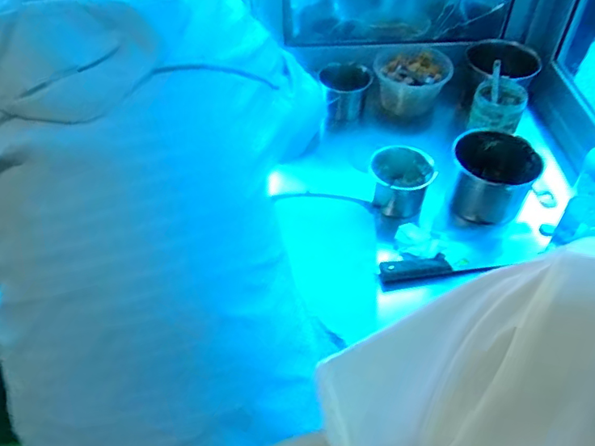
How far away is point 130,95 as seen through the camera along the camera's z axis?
45.6 centimetres

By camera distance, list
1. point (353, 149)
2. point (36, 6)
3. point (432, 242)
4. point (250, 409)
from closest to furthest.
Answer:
point (36, 6), point (250, 409), point (432, 242), point (353, 149)

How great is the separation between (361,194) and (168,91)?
77.7 centimetres

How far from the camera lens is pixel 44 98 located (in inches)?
17.48

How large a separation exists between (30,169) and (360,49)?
33.41 inches

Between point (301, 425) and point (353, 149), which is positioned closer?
point (301, 425)

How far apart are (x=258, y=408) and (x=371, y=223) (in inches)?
20.30

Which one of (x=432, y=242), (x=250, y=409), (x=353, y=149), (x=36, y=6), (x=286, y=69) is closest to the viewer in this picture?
(x=36, y=6)

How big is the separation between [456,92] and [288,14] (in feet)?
1.324

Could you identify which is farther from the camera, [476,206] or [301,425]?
[476,206]

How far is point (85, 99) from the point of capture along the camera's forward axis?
1.457ft

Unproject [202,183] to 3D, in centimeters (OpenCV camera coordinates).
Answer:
(-8.7, -3.6, 49.3)

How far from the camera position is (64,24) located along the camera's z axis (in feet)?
1.484

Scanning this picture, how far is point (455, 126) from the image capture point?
131.6 cm

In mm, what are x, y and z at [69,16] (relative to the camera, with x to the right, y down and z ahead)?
(-192, -173, 454)

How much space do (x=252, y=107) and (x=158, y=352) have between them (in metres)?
0.262

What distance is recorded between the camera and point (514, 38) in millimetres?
1203

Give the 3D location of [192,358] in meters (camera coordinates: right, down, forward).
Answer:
(-0.095, 0.122, 0.489)

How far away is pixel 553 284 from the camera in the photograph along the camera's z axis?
0.195 metres

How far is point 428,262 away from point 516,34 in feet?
2.048

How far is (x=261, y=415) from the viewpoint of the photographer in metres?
0.525

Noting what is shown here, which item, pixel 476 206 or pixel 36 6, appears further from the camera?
pixel 476 206

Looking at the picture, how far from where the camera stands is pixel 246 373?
51.2 cm
